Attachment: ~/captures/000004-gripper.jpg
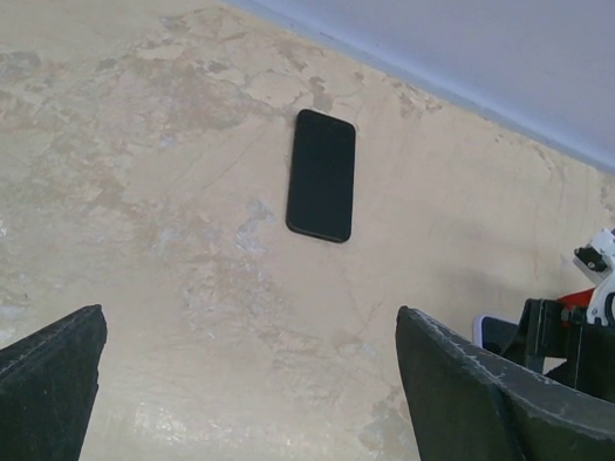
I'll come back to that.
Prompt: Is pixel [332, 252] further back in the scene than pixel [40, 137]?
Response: yep

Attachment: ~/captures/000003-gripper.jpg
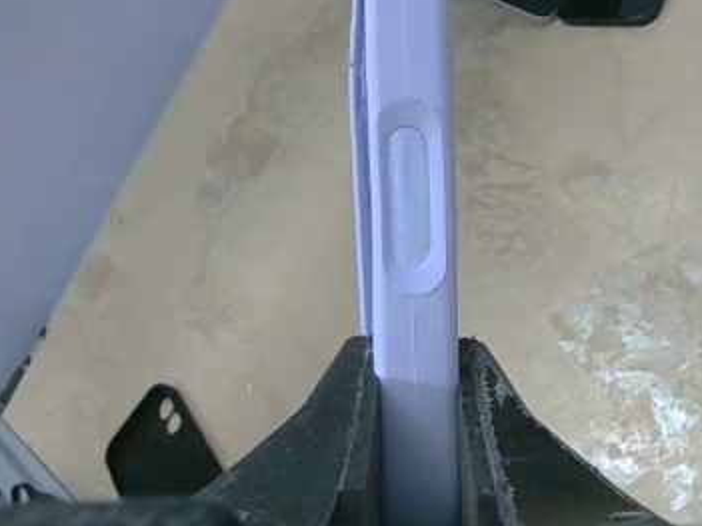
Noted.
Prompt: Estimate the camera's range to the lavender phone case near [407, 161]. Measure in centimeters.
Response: 11.8 cm or so.

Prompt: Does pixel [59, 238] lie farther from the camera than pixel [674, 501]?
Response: yep

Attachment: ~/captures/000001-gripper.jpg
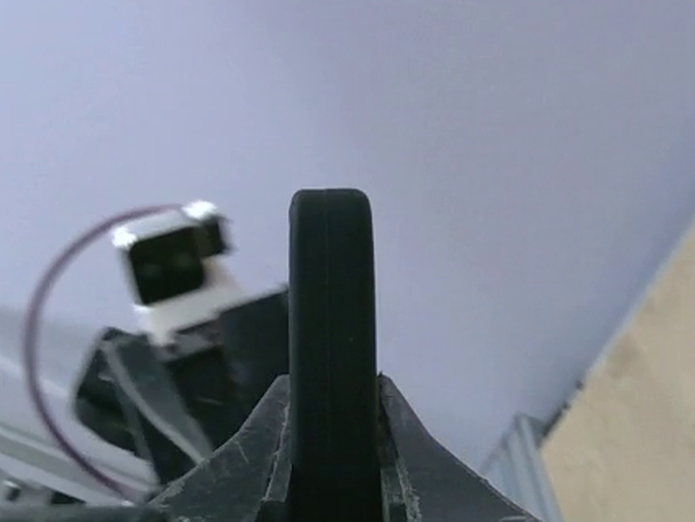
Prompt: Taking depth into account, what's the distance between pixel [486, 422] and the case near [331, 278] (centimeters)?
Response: They're about 80.4 cm apart.

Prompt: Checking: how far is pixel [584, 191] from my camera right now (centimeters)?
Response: 74.9 cm from the camera.

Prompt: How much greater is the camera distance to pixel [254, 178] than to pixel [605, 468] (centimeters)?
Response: It's 14.7 cm deeper.

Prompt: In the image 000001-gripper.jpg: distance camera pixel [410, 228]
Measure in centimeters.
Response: 78.8 cm or so.

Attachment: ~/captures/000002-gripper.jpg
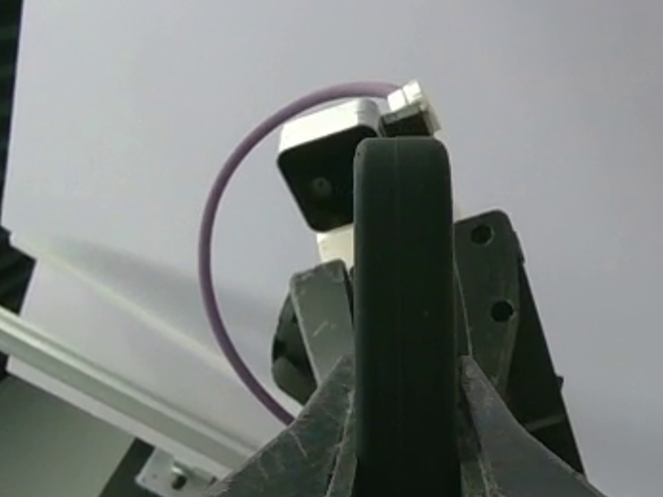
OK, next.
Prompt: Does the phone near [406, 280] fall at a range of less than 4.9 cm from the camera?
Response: nope

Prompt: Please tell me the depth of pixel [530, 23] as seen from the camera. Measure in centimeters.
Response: It's 70.1 cm away.

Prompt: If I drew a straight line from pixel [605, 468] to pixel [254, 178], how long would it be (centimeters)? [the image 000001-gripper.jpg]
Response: Just about 46.5 cm.

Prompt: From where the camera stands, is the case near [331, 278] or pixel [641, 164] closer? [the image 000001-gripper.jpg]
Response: The case near [331, 278], it seems.

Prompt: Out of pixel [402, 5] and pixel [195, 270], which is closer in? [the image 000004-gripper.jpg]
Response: Pixel [195, 270].

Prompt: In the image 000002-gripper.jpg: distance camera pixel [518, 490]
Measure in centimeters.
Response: 8.9 cm, roughly.

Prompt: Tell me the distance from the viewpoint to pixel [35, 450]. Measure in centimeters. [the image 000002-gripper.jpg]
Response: Roughly 362.2 cm.

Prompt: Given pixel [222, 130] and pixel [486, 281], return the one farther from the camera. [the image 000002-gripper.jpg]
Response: Probably pixel [222, 130].

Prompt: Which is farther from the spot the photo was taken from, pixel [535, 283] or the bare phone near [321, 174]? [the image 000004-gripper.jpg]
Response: That would be pixel [535, 283].

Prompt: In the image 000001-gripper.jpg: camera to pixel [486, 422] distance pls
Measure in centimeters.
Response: About 87.1 cm.

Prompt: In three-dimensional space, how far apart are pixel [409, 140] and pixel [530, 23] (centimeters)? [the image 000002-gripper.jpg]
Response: My estimate is 62.7 cm.

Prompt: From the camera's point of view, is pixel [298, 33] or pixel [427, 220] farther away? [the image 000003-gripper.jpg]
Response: Pixel [298, 33] is further.

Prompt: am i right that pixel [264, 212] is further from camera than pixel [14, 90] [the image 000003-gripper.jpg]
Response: nope

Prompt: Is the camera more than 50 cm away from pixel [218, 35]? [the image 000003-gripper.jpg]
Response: yep

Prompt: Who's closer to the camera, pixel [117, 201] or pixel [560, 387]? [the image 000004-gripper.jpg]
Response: Pixel [560, 387], by the look of it.

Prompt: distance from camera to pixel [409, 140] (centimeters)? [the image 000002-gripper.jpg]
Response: 12.1 cm, roughly.

